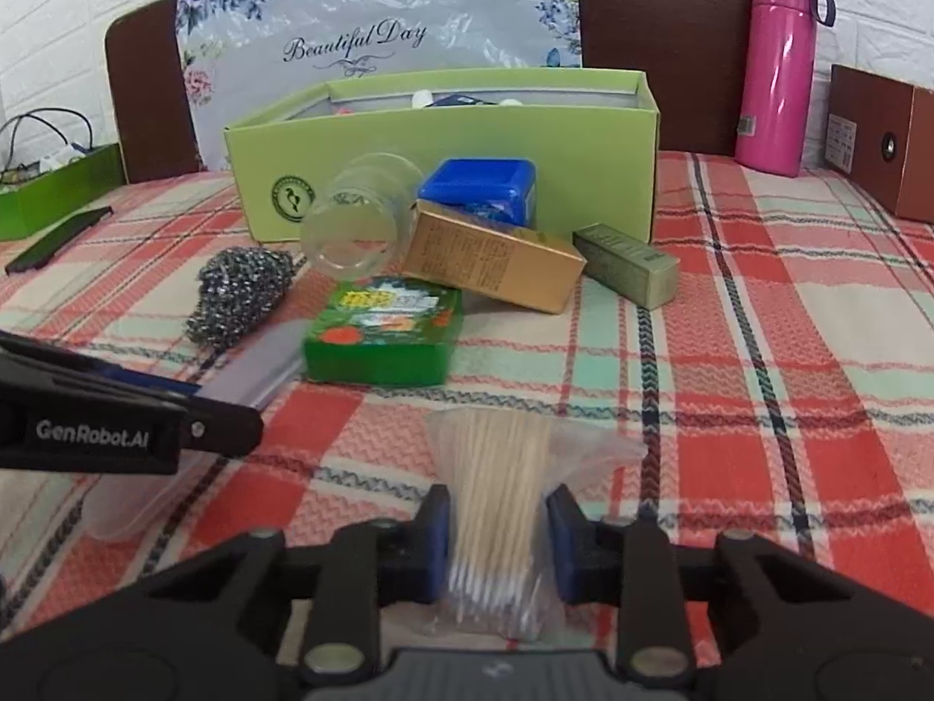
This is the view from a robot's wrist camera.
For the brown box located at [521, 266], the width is 3.5 cm.
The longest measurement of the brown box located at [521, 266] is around 7.9 cm.
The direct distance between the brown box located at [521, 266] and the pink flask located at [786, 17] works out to 37.0 cm.
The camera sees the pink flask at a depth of 36.6 cm.
